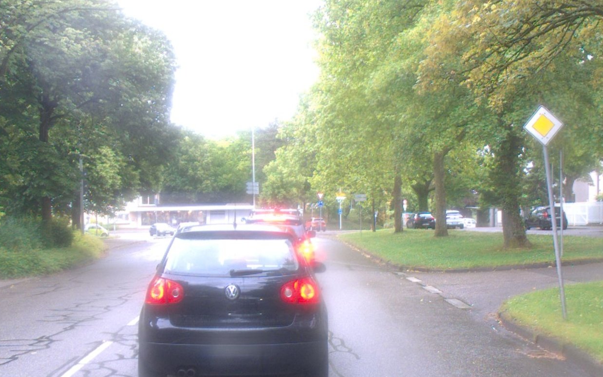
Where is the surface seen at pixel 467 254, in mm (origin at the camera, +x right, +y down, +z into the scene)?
(5603, 2105, 26432)

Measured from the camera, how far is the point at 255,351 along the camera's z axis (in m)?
6.40

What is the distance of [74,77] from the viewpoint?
2914 centimetres

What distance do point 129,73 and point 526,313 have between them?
68.0ft

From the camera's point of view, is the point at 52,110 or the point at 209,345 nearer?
the point at 209,345

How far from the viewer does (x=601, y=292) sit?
1371 cm

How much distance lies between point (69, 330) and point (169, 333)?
5190 millimetres

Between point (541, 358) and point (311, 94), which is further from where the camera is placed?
point (311, 94)

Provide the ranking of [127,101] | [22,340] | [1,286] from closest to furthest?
[22,340] → [1,286] → [127,101]

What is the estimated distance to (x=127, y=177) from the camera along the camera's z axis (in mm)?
59700

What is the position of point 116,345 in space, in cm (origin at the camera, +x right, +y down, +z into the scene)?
(-231, 187, 970)

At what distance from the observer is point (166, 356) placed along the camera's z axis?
653cm

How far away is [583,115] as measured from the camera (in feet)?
75.5

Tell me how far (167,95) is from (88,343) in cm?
2342

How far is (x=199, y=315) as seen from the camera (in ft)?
21.2

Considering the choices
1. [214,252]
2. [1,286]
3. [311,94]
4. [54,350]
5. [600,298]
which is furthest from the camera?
[311,94]

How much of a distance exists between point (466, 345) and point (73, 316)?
6.45 meters

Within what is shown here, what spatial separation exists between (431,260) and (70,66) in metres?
14.1

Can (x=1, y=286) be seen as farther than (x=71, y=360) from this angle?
Yes

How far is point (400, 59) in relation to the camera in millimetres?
24459

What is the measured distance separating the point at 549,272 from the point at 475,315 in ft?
24.6

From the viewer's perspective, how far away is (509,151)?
26352 mm

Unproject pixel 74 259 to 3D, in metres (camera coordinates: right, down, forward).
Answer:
(-8.23, 2.46, 28.25)
